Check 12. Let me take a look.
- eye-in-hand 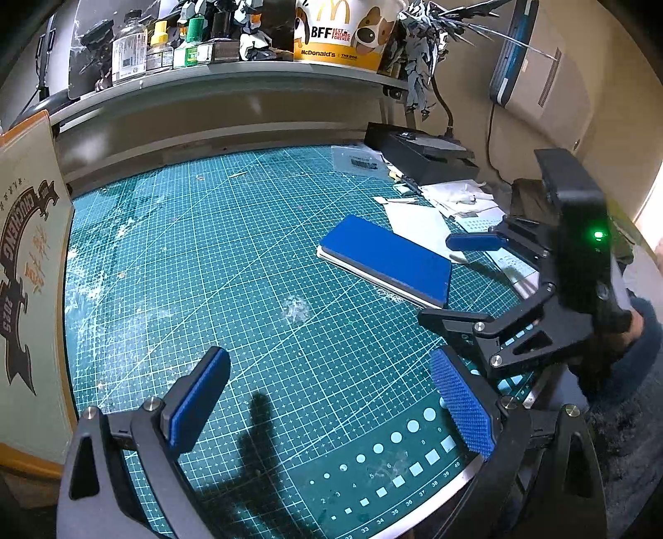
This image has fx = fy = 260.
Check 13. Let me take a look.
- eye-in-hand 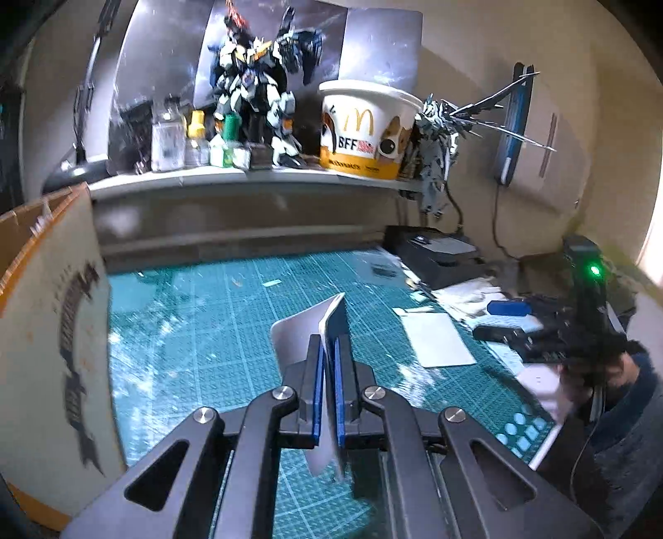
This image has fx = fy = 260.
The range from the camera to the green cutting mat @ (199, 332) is ten inches.
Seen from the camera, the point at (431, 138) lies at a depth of fifteen inches.
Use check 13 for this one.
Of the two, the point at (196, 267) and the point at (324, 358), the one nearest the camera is the point at (324, 358).
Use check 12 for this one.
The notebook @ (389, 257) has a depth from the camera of eight inches.
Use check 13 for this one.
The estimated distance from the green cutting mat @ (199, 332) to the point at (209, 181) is eight inches.
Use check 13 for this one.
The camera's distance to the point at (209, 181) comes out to twelve inches.
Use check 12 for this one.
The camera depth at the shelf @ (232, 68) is nine inches.
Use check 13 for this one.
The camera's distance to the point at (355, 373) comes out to four inches.
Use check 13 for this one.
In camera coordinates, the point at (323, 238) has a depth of nineteen inches.
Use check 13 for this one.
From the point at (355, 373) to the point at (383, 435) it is one inch.
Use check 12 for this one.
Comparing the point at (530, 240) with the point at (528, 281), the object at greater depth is the point at (528, 281).
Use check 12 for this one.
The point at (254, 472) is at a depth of four inches.
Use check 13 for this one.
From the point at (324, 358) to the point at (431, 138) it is seventeen inches.
